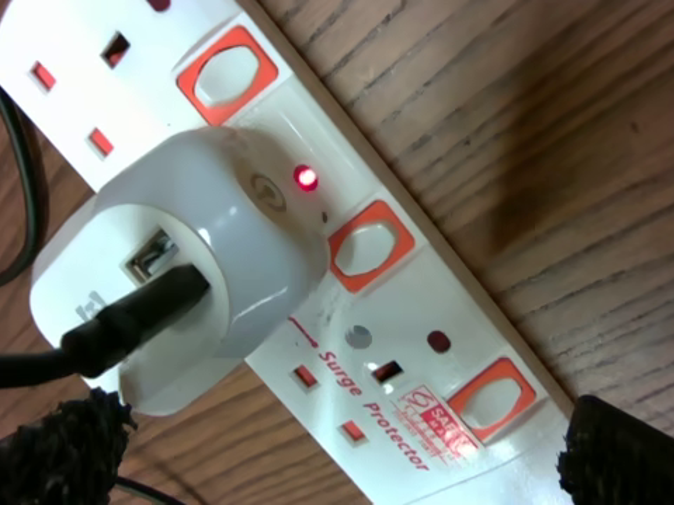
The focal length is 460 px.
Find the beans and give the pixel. I can't find the beans in this picture.
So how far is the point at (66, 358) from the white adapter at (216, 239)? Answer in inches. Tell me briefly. Estimated: 1.2 inches.
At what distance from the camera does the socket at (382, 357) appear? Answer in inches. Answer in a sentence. It's roughly 4.9 inches from the lens.
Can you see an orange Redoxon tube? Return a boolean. false
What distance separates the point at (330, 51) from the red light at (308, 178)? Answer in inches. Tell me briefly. 1.6 inches or so.
